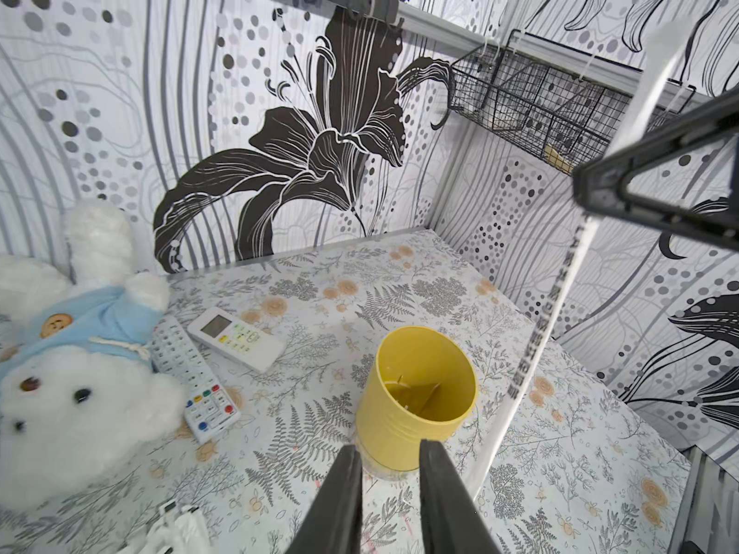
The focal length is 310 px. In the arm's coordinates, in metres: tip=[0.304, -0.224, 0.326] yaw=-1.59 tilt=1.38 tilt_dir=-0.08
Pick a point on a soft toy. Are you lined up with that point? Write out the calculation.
Soft toy: pixel (78, 393)
Going straight down, the gripper lands: below the image
Offset right in the image ≈ -0.221 m
Offset up in the image ≈ 0.117 m
Image right, in the arm's axes = (cos(yaw), sin(yaw)) = (cos(-1.59), sin(-1.59)) = (-0.019, -1.000)
Image up, in the arm's axes = (-sin(yaw), cos(yaw)) = (1.000, -0.019)
Move = offset right × image right + offset up × image up = -0.221 × (-0.019, -1.000) + 0.117 × (1.000, -0.019) = (0.121, 0.219) m
Target = tip + move = (0.304, -0.224) + (0.121, 0.219) = (0.425, -0.005) m
Length of the move = √(0.121² + 0.219²) = 0.250 m
Lined up (within 0.02 m)? 0.250 ≥ 0.02, so no
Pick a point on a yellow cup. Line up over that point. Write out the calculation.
Yellow cup: pixel (423, 372)
Going straight down, the gripper lands: below the image
Offset right in the image ≈ 0.118 m
Offset up in the image ≈ 0.208 m
Image right, in the arm's axes = (cos(yaw), sin(yaw)) = (cos(-1.59), sin(-1.59)) = (-0.019, -1.000)
Image up, in the arm's axes = (-sin(yaw), cos(yaw)) = (1.000, -0.019)
Move = offset right × image right + offset up × image up = 0.118 × (-0.019, -1.000) + 0.208 × (1.000, -0.019) = (0.206, -0.122) m
Target = tip + move = (0.304, -0.224) + (0.206, -0.122) = (0.510, -0.346) m
Length of the move = √(0.206² + (-0.122)²) = 0.239 m
Lined up before the move (within 0.02 m)? 0.239 ≥ 0.02, so no
